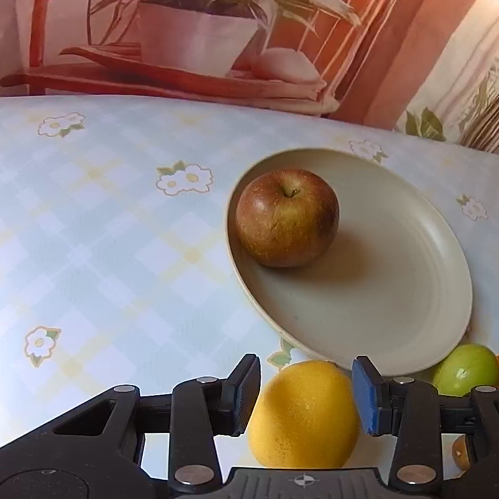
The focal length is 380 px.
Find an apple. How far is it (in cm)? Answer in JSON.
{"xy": [288, 219], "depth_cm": 20.9}
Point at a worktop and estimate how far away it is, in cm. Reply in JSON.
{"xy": [61, 246], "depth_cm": 19.7}
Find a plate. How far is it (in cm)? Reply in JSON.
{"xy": [414, 307], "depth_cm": 25.7}
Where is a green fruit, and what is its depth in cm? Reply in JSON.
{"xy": [466, 377], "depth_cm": 20.8}
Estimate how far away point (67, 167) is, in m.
0.23
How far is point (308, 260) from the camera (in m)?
0.23
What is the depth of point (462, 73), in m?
0.45
